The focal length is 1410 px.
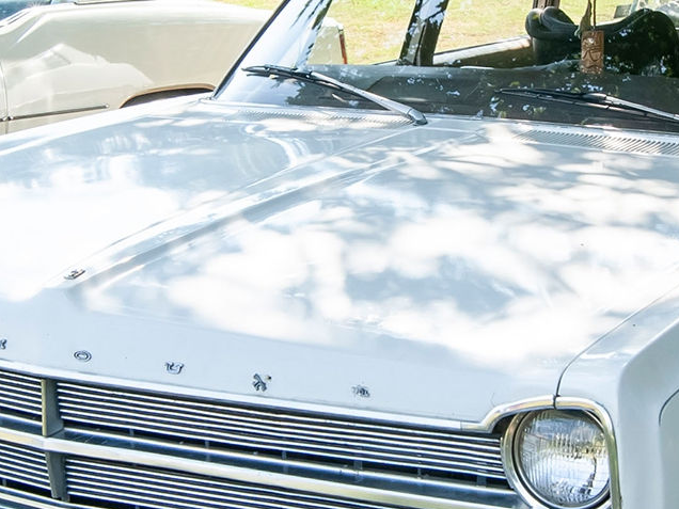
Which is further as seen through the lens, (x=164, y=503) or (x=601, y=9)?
(x=601, y=9)

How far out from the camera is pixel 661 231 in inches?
106

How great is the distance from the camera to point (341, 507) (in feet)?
7.43

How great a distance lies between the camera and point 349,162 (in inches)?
127

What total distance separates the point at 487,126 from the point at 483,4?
0.73 meters

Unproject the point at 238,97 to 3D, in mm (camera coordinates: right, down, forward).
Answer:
(-282, -440, 3987)

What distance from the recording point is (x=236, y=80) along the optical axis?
13.3 ft

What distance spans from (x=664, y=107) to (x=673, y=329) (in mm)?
1364

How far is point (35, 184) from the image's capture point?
323 centimetres

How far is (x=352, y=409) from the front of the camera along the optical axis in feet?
7.14

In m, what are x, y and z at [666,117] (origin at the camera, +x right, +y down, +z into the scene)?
(0.78, -0.33, 3.34)

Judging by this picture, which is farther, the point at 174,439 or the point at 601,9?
the point at 601,9

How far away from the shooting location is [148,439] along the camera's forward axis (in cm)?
238

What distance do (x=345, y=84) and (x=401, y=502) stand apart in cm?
186

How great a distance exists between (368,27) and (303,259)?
1679 millimetres

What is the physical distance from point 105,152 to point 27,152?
21 centimetres

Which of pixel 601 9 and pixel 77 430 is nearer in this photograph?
pixel 77 430

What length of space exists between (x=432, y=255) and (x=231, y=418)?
0.53 metres

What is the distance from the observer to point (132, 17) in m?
6.48

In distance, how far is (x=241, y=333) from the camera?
2289 millimetres

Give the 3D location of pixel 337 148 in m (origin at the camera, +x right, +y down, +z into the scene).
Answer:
(0.00, -0.25, 3.37)
